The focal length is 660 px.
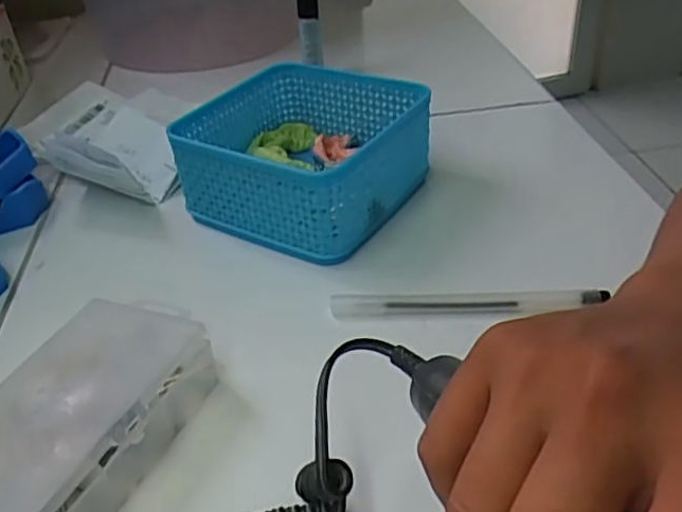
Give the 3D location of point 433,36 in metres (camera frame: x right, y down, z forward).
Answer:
(0.129, -0.307, 0.924)

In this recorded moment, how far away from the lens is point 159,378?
289 mm

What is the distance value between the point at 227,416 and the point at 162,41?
2.098 feet

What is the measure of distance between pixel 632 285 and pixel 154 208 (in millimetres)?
321

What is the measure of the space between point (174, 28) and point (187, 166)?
452 millimetres

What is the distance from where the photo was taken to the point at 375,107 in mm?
461

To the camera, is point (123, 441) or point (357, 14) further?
point (357, 14)

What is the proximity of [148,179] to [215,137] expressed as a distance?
0.06 meters

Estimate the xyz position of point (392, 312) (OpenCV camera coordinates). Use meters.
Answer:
(0.027, 0.029, 0.349)

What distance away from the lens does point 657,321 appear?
7.70 inches

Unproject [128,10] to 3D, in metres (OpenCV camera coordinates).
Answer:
(-0.252, -0.292, 0.770)

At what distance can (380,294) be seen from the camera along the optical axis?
1.162 ft

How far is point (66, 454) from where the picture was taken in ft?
0.82

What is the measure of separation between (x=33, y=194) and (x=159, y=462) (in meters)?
0.24

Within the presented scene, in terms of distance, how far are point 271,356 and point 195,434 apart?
0.06 meters

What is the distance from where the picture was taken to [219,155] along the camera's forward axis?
1.252 ft

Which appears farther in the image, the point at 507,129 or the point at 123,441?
the point at 507,129

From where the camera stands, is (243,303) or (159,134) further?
(159,134)

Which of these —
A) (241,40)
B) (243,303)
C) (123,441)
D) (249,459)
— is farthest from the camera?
(241,40)

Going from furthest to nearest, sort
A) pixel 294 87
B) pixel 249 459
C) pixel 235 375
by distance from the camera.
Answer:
pixel 294 87 → pixel 235 375 → pixel 249 459

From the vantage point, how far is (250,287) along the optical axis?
376mm

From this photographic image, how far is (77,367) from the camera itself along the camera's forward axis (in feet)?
0.95

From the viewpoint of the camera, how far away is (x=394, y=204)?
42.1 cm
